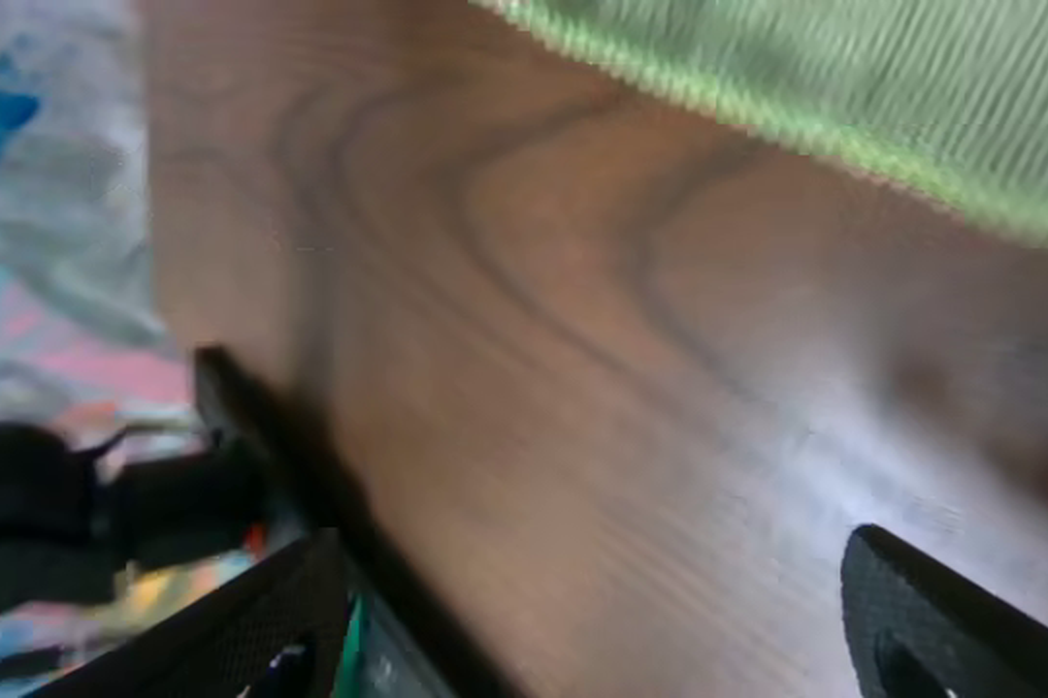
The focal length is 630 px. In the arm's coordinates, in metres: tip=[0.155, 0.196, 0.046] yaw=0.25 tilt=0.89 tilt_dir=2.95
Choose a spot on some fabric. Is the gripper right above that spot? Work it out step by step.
Fabric: at (1025, 105)
Where the gripper would land: (793, 493)
Gap right in the image ≈ 0.038 m
Gap up in the image ≈ 0.073 m
Image right, in the arm's axes = (cos(yaw), sin(yaw)) = (cos(0.25), sin(0.25)) = (0.969, 0.247)
Image up, in the arm's axes = (-sin(yaw), cos(yaw)) = (-0.247, 0.969)
Move = gap right × image right + gap up × image up = 0.038 × (0.969, 0.247) + 0.073 × (-0.247, 0.969) = (0.019, 0.080) m
Goal = tip + move = (0.155, 0.196) + (0.019, 0.080) = (0.174, 0.276) m
Length of the move = √(0.019² + 0.080²) = 0.082 m
Lined up (within 0.02 m)? 0.082 ≥ 0.02, so no
